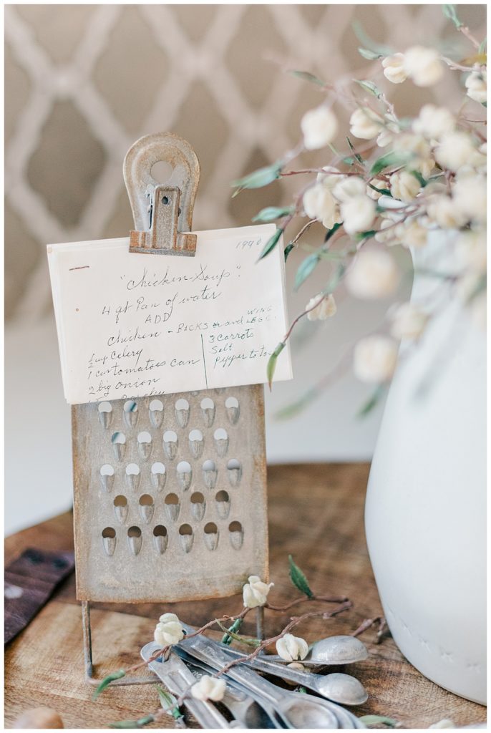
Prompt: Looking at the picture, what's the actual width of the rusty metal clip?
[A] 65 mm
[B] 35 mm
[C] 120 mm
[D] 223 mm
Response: B

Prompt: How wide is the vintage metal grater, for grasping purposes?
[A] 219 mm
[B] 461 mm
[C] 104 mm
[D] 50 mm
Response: C

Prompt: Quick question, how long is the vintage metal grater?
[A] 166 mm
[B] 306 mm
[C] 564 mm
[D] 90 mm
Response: B

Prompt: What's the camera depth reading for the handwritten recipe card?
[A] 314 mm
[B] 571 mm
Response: B

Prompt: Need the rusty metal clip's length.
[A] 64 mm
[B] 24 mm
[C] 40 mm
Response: A

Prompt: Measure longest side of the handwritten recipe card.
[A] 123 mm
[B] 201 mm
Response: A

